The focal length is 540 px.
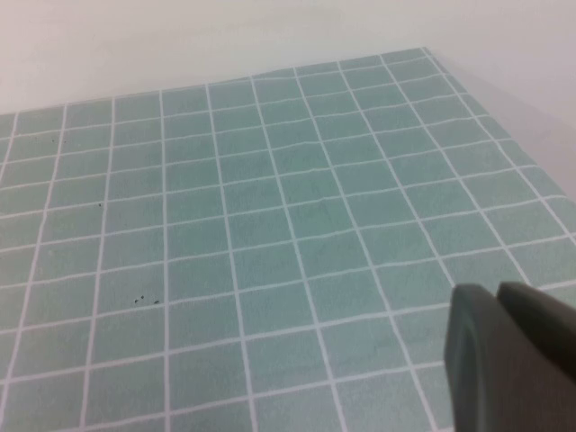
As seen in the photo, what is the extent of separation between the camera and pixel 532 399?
0.07m

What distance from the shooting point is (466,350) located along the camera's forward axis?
3.64 inches

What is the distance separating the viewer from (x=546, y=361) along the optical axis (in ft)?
0.28

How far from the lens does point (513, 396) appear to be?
0.08 m

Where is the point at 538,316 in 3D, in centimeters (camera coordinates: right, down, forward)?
(4.6, 1.7, 9.8)

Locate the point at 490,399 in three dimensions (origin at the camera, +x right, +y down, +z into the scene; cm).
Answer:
(2.9, 2.4, 7.6)

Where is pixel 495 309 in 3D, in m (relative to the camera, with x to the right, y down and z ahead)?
(0.039, 0.016, 0.101)

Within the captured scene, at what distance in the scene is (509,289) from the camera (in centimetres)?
11.1

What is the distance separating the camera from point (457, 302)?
0.11 meters

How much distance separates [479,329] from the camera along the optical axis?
0.09 m

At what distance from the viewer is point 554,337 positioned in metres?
0.09

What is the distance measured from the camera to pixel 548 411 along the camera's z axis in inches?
2.85
